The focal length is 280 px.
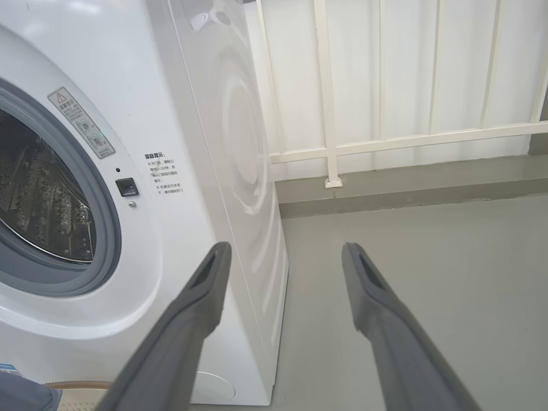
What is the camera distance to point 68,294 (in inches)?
17.01

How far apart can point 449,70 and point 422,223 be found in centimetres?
50.7

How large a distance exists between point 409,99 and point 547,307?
702 mm

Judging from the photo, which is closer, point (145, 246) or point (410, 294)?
point (145, 246)

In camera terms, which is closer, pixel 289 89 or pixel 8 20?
pixel 8 20

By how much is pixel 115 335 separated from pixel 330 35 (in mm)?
966

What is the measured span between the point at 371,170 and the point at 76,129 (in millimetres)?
1036

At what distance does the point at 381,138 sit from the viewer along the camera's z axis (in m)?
0.99

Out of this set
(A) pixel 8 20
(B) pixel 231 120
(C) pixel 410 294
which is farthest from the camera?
(C) pixel 410 294

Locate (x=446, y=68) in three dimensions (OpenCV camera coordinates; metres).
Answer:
(0.559, -0.446, 0.876)

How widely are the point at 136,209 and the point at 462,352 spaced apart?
61.6 centimetres

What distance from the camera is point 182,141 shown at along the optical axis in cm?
27.6

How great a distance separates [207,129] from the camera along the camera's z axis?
0.32 m

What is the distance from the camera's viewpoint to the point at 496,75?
0.86m

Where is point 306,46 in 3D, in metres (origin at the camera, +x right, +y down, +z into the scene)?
(0.107, -0.513, 0.887)

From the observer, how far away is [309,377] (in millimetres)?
533

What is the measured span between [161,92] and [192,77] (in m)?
0.05

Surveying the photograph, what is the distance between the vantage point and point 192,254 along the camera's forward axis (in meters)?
0.34

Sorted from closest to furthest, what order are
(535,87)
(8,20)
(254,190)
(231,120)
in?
(8,20) → (231,120) → (254,190) → (535,87)

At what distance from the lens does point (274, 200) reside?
0.67 meters

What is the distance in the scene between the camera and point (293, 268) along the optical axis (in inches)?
31.96

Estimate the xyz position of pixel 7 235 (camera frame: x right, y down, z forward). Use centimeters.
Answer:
(-47.2, 5.3, 48.1)

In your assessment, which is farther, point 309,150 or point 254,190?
point 309,150
